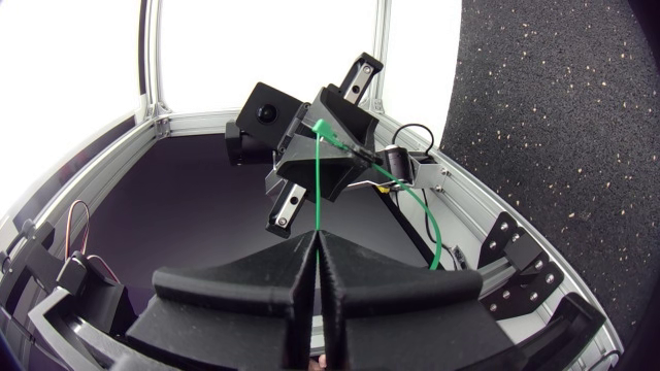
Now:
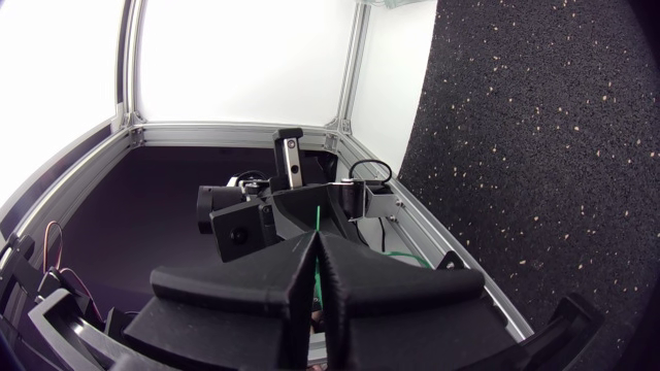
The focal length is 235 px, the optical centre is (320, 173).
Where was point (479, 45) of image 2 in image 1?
[507, 15]
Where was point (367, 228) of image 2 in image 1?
[406, 202]
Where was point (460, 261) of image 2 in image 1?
[513, 221]
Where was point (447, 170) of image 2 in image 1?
[490, 134]
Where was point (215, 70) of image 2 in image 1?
[241, 55]
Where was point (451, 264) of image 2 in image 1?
[504, 225]
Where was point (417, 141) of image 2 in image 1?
[457, 110]
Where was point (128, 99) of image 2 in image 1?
[151, 90]
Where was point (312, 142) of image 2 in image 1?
hidden
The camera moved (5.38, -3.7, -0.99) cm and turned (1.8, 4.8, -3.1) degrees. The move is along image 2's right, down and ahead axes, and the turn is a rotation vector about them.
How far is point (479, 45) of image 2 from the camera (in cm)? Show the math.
Same point in image 1: (507, 15)
Lens distortion: too large to triangulate
Depth by eye ≈ 26.7 cm
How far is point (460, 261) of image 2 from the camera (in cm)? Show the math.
Same point in image 1: (513, 221)
Lens distortion: too large to triangulate
Depth by eye ≈ 28.9 cm
